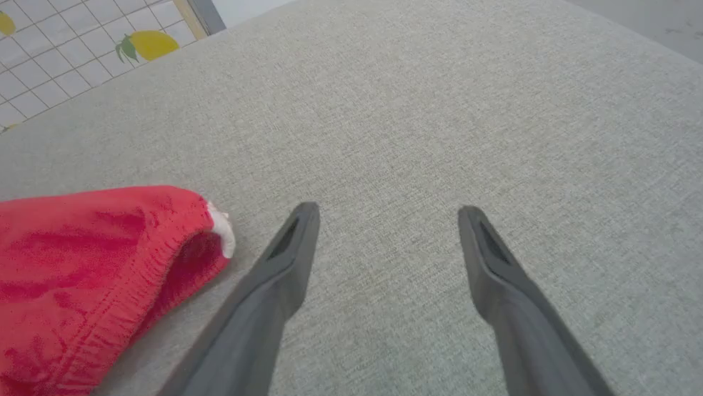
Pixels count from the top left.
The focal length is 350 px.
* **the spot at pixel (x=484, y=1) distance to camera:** 283 millimeters
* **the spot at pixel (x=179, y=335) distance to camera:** 160 millimeters
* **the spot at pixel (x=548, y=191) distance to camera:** 165 millimeters
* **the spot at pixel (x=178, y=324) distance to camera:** 163 millimeters
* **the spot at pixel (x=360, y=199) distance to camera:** 183 millimeters
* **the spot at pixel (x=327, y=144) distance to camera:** 210 millimeters
